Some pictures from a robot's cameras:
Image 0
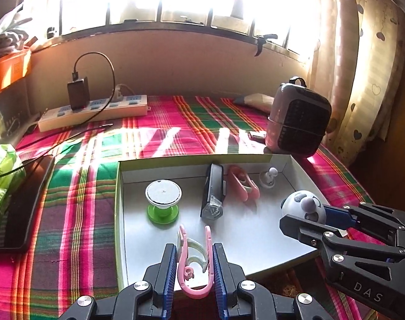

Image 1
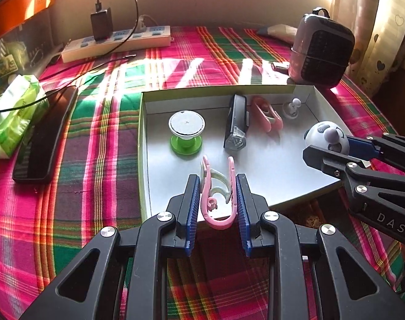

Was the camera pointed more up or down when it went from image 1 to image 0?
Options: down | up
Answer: up
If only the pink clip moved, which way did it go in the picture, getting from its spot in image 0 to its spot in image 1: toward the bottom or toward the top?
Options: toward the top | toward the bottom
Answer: toward the top
